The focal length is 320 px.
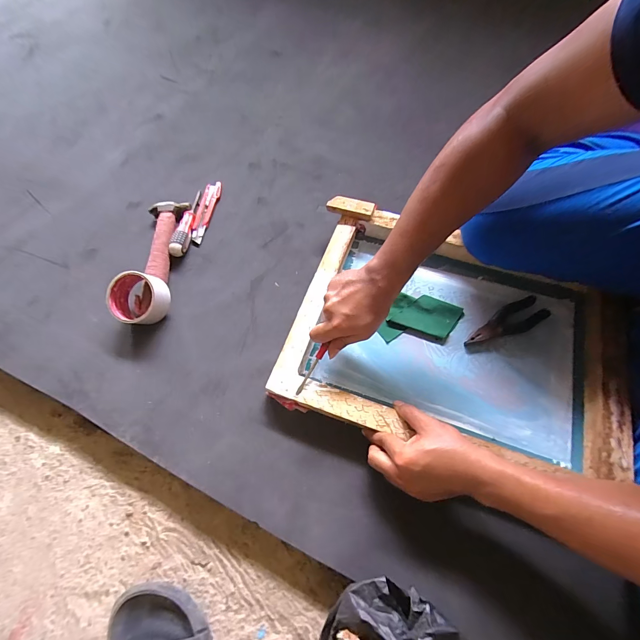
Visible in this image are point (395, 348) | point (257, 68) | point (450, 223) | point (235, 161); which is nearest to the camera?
point (450, 223)

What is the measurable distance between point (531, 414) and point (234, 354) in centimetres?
45.7

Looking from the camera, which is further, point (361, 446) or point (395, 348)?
point (395, 348)

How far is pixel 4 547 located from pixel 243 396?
380 millimetres

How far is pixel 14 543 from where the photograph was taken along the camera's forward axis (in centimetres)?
45.2

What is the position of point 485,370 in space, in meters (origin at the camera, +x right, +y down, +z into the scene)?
(0.256, 0.078, 0.499)

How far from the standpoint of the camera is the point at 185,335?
540 millimetres

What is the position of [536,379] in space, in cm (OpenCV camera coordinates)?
(32.7, 9.0, 48.7)

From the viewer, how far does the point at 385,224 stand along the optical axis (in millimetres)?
580

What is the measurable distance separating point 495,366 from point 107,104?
0.96 m

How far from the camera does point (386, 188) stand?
0.66 metres

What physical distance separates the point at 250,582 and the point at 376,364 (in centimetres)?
34.1

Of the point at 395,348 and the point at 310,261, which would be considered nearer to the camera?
the point at 395,348

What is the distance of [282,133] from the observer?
2.398 feet

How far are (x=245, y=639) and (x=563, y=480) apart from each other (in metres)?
0.42

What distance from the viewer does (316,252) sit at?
1.968ft

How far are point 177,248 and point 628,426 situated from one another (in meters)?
0.73

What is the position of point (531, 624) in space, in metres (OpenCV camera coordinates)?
(0.237, 0.342, 0.363)

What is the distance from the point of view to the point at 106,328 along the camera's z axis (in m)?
0.55

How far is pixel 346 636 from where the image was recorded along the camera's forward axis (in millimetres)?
325

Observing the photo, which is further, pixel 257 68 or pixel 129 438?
pixel 257 68

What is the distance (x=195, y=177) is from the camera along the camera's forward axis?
672 millimetres

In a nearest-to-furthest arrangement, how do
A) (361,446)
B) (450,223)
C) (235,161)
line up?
(450,223)
(361,446)
(235,161)
